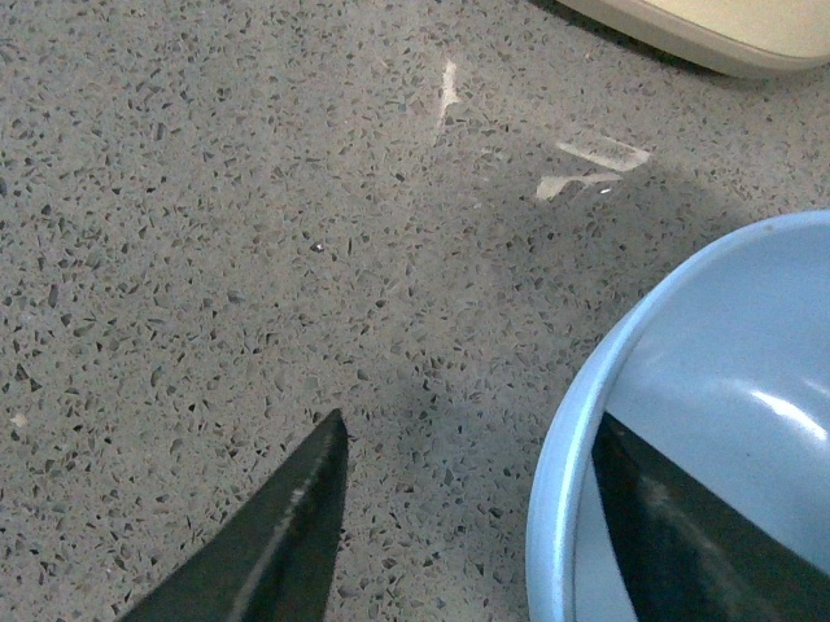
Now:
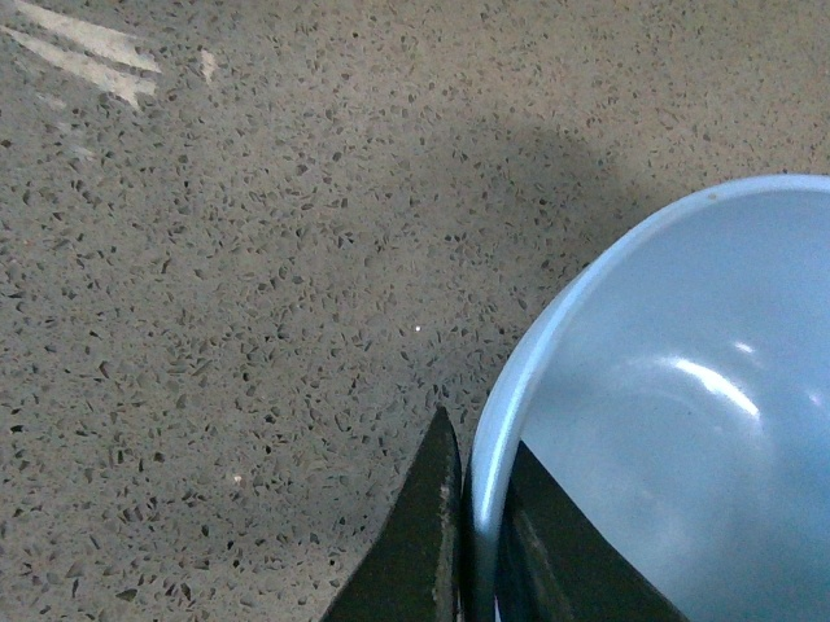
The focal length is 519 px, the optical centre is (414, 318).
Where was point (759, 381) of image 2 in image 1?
out of view
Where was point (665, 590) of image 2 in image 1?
out of view
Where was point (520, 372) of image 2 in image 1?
moved
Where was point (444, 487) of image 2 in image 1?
on the gripper
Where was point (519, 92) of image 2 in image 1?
out of view
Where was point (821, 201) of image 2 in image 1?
out of view
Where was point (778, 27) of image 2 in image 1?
out of view
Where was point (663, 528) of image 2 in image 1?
out of view
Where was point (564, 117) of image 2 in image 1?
out of view
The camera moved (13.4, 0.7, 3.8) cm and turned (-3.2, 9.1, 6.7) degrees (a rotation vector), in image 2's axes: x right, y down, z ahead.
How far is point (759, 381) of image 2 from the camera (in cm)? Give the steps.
Match in image 1: out of view, so can't triangulate
Estimated depth ~ 13.5 cm
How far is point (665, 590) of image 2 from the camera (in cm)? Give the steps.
Match in image 1: out of view, so can't triangulate
Estimated depth ~ 12.8 cm
